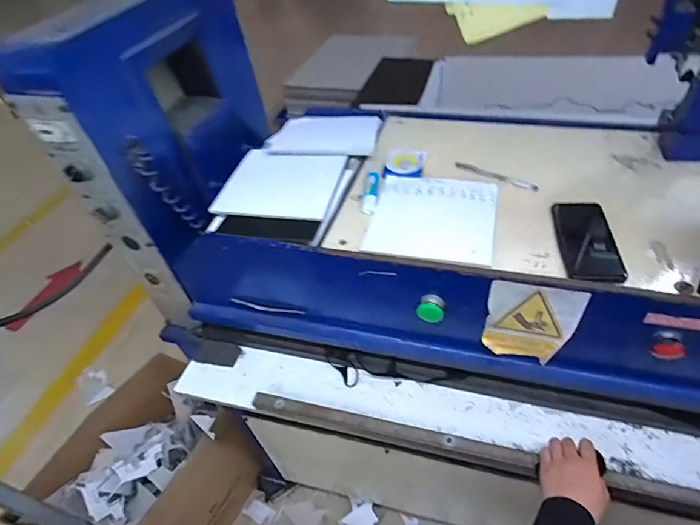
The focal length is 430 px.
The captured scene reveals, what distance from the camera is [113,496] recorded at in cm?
124.7

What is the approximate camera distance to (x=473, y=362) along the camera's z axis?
71.0 centimetres

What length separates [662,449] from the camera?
2.064 ft

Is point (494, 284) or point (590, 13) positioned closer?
point (494, 284)

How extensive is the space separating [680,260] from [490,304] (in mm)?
269

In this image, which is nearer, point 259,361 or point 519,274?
point 519,274

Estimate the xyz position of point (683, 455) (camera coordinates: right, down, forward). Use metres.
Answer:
(0.523, 0.302, 0.619)

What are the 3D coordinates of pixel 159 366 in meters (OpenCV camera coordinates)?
(-0.645, 0.360, 1.528)

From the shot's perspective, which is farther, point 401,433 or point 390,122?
point 390,122

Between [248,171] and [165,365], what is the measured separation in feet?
3.182

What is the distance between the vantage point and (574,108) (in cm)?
158.2

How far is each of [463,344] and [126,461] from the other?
1.133 metres

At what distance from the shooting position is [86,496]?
1.200 metres

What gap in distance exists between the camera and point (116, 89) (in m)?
0.668

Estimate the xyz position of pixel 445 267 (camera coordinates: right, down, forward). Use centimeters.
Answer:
(13.4, 0.7, 59.5)

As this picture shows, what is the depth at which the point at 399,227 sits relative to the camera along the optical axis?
26.29 inches

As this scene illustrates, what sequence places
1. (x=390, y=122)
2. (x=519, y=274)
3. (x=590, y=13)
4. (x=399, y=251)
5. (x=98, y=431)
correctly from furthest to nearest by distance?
(x=98, y=431), (x=390, y=122), (x=590, y=13), (x=399, y=251), (x=519, y=274)

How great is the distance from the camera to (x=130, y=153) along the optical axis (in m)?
0.704

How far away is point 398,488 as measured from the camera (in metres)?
1.378

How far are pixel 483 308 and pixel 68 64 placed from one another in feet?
2.077

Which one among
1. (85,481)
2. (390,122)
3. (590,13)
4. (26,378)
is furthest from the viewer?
(26,378)

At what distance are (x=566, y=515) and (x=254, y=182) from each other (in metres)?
0.745

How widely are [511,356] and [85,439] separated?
4.446 feet
